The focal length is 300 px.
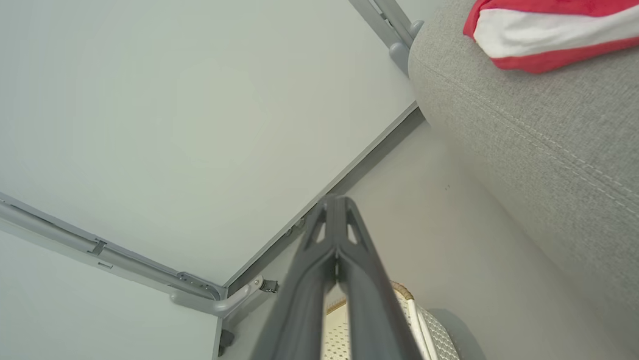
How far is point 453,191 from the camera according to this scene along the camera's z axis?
64.1 cm

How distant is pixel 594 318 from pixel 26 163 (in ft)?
3.88

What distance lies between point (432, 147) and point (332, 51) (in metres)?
0.35

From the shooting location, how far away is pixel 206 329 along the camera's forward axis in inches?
35.45

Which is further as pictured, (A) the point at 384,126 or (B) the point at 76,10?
(A) the point at 384,126

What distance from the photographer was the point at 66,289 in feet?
2.33

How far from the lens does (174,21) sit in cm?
64.0

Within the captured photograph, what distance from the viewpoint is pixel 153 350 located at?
2.490 ft

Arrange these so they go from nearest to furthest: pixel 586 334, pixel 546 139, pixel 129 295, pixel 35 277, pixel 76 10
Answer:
pixel 546 139 → pixel 586 334 → pixel 76 10 → pixel 35 277 → pixel 129 295

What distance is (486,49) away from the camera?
237 millimetres

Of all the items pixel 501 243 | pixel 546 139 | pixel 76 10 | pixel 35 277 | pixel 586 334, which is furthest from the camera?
pixel 35 277

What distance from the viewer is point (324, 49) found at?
71.1 centimetres

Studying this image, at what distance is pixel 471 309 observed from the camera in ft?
1.59

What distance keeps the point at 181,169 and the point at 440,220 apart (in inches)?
26.44

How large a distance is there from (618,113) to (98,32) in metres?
0.84

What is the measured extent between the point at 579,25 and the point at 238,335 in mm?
1084

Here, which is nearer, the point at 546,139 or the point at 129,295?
the point at 546,139

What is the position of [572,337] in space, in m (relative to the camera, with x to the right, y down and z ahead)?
(0.328, 0.203, 0.367)

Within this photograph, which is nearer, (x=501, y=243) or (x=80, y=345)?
(x=501, y=243)

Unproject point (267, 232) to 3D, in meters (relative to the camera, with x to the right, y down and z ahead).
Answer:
(-0.170, 0.171, 0.979)

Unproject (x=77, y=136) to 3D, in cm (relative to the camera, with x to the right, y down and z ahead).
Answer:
(-59.9, -10.6, 73.4)

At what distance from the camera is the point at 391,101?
2.628ft

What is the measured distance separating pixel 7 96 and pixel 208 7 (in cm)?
50.3
